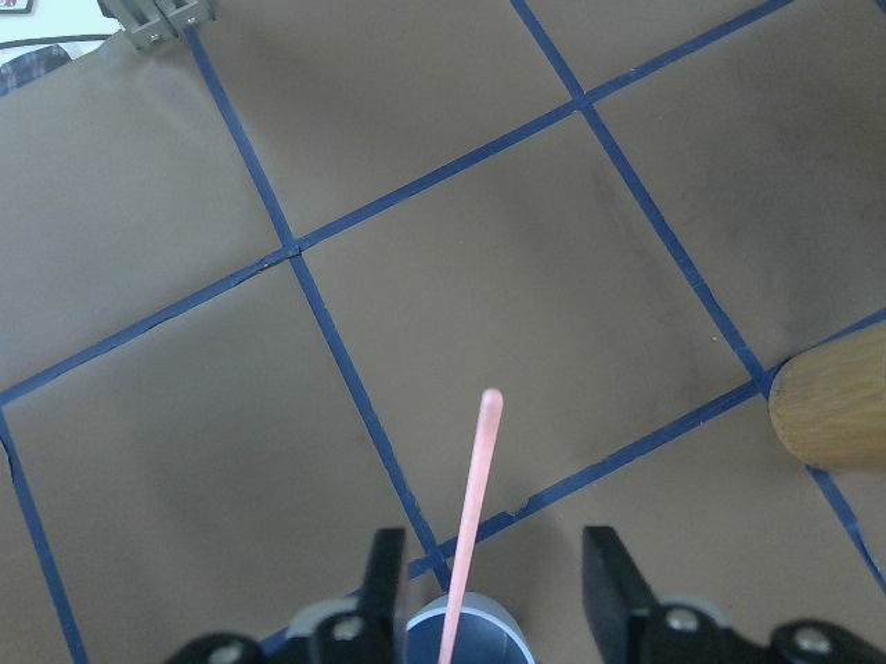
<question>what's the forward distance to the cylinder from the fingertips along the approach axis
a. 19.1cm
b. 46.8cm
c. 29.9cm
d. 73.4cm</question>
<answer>a</answer>
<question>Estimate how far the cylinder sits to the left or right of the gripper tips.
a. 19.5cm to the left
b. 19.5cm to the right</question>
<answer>b</answer>
